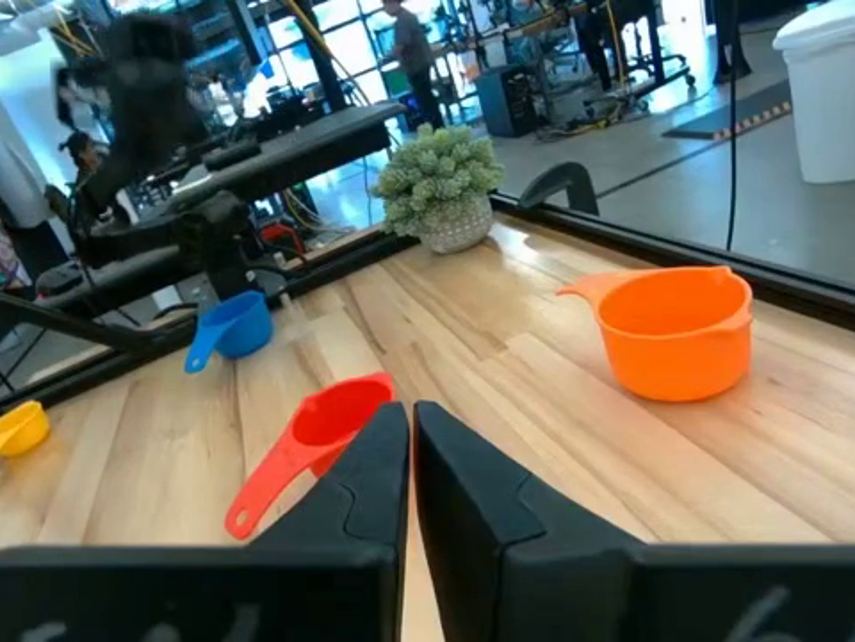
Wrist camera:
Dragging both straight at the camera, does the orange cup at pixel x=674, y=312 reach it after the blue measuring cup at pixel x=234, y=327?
no
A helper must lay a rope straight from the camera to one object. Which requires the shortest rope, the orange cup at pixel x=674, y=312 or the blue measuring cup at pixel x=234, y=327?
the orange cup
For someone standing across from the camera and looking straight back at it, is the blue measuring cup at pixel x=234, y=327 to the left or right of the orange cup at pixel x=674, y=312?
right
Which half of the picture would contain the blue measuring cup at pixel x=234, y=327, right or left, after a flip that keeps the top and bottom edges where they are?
right
